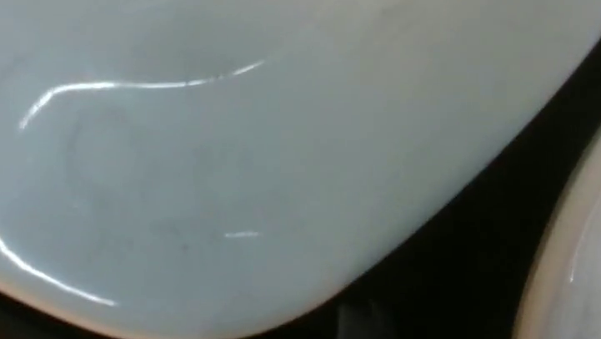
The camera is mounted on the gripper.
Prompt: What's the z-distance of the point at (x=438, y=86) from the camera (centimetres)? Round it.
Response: Around 12 centimetres

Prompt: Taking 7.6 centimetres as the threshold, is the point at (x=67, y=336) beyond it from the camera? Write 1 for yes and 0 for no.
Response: 1

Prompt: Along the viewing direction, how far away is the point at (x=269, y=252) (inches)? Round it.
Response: Around 5 inches

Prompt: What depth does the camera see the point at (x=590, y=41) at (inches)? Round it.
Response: Around 4 inches

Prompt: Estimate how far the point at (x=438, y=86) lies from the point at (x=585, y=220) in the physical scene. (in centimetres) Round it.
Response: Around 4 centimetres

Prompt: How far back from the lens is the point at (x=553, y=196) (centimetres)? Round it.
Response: Around 15 centimetres

